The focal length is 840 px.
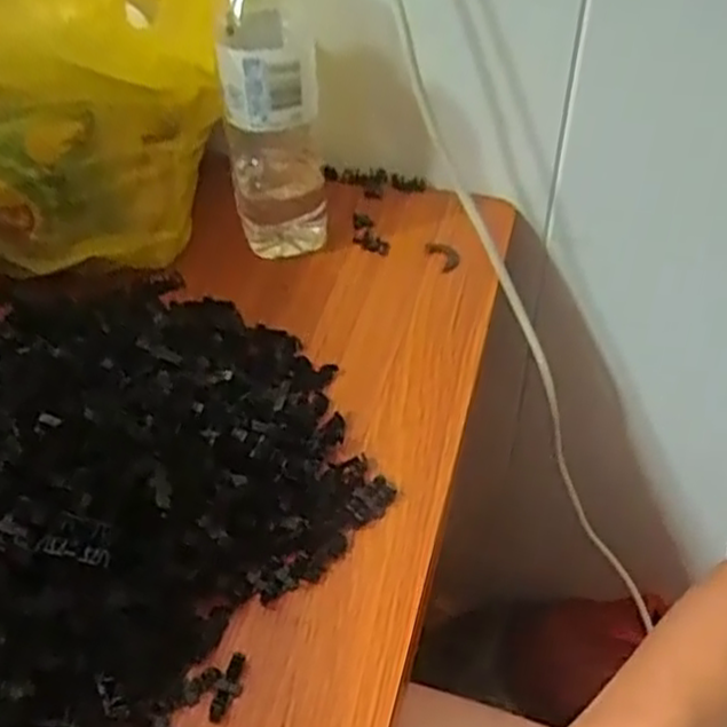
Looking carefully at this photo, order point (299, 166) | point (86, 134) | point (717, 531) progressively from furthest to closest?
point (717, 531) > point (299, 166) > point (86, 134)

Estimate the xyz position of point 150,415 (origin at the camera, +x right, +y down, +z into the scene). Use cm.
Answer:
(-11.4, 3.0, 45.9)

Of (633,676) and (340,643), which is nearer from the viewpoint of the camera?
(633,676)

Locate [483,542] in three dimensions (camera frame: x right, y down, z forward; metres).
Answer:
(0.135, 0.202, 0.911)

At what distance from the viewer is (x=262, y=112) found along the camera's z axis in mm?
576

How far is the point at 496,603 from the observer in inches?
39.15

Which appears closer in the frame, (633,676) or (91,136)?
(633,676)

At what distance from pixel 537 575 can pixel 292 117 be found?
618 mm

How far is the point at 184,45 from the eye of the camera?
61.5cm

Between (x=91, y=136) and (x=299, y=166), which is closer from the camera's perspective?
(x=91, y=136)

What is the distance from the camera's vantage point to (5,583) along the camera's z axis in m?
0.392

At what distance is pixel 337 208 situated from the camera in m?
0.668

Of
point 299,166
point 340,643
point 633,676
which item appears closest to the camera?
point 633,676

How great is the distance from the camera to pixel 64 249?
607mm

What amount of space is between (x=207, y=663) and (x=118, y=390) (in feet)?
0.525

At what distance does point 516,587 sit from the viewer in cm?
98.6

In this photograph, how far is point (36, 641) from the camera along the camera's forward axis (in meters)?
0.381

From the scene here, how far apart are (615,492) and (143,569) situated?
59.0 cm

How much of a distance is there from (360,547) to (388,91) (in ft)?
1.232

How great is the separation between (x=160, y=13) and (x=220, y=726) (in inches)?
17.92

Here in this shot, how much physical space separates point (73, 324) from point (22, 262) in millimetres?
87

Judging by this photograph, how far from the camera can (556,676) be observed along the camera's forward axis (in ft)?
2.967

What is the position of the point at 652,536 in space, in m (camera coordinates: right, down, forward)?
(0.321, 0.193, 0.895)
